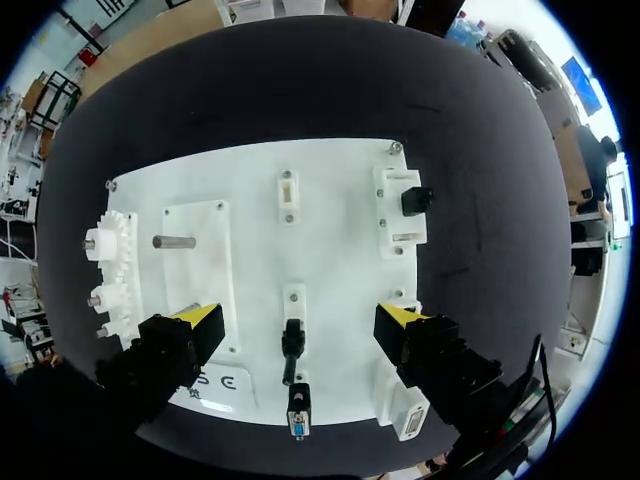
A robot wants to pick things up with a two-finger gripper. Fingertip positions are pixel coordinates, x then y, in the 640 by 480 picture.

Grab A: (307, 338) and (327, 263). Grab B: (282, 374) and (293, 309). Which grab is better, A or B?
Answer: B

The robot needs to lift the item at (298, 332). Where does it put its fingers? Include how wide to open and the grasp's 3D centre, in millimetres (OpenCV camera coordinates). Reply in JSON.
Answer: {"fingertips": [[243, 346], [346, 338]], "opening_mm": 60, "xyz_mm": [-8, 63, 108]}

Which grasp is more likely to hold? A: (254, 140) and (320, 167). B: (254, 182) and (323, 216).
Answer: B

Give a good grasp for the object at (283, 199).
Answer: [[264, 198], [313, 196]]

